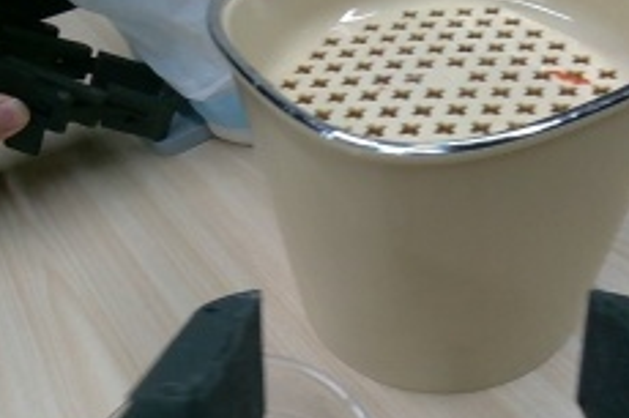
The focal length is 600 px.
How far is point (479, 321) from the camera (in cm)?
20.7
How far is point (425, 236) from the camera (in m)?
0.173
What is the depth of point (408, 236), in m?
0.174
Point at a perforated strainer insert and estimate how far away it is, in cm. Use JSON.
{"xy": [438, 72], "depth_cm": 21.1}
